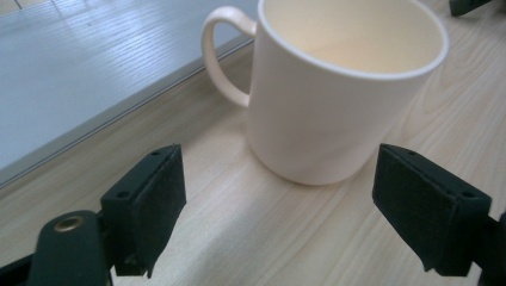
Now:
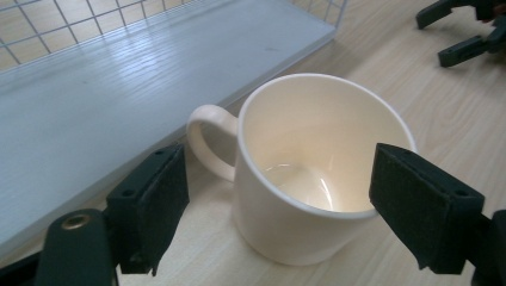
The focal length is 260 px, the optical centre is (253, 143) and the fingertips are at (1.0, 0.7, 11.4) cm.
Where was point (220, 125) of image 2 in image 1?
[236, 23]
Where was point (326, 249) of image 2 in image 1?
[348, 162]
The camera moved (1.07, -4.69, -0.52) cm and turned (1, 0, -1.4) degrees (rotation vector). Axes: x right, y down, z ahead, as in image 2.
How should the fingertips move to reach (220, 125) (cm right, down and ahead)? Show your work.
Same point in image 1: (236, 23)
Lens distortion: small
Corrected for the turn = (236, 23) rotated by (-1, 0, 1.4) degrees = (239, 28)
Disparity in y = 28 - 125 = -97 px
Pixels from centre = 28 - 143 = -115 px
Depth = (focal length × move down - pixels from centre × move ahead) / disparity = (260 × (-4.69) - (-115) × (-0.52)) / (-97) = (-1219.4 - 59.8) / (-97) = -1279.2 / (-97) = 13.2 cm
Right of the camera = (x - centre x) × depth / focal length = (220 - 253) × 13.2 / 260 = -1.7 cm
Down from the camera = (y - centre y) × depth / focal length = (125 - 143) × 13.2 / 260 = -0.9 cm
From the fingertips = (right, down, depth) - fingertips = (-1.7, -0.9, 13.2) - (1.0, 0.7, 11.4) = (-2.7, -1.6, 1.8) cm
Is that point where the fingertips would close? no
